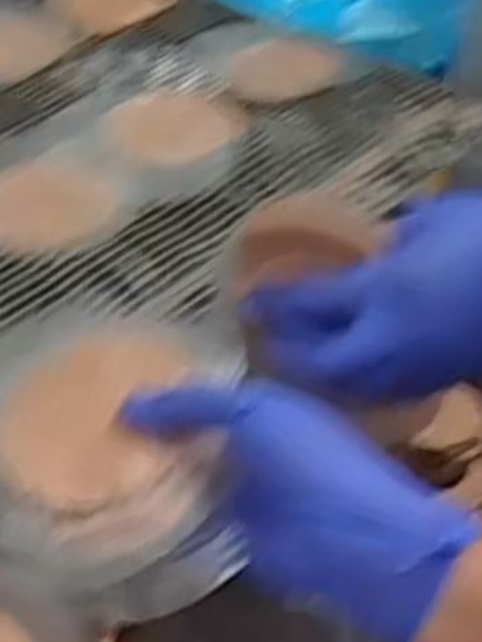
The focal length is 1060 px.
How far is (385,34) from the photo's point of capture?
4.115 feet

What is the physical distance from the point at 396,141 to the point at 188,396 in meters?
0.337

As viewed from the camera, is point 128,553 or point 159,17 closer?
point 128,553

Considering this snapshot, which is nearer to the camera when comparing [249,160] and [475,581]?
[475,581]

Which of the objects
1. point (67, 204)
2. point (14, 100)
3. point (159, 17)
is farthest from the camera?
point (159, 17)

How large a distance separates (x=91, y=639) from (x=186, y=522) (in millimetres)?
57

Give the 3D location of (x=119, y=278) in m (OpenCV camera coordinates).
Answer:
(-0.064, -0.022, 0.560)

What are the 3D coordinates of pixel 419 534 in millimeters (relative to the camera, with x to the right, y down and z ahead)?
(62, 75, 373)

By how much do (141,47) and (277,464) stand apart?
0.443 m

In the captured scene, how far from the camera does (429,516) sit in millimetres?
378

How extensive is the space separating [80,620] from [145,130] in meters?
0.370

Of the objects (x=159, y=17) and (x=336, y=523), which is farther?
(x=159, y=17)

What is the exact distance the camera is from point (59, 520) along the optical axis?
1.362 ft

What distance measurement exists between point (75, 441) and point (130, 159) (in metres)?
0.266

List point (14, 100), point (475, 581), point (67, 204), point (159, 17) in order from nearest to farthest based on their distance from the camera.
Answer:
point (475, 581) → point (67, 204) → point (14, 100) → point (159, 17)

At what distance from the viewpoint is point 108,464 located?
0.421m

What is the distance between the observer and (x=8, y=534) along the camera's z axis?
0.417m

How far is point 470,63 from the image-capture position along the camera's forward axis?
1064 mm

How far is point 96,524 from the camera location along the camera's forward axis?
41.2cm

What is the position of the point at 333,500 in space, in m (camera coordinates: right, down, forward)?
(0.033, 0.065, 0.384)

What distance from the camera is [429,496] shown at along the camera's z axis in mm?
386

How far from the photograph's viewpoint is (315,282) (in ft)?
1.533

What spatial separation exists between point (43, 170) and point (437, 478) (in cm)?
37.4
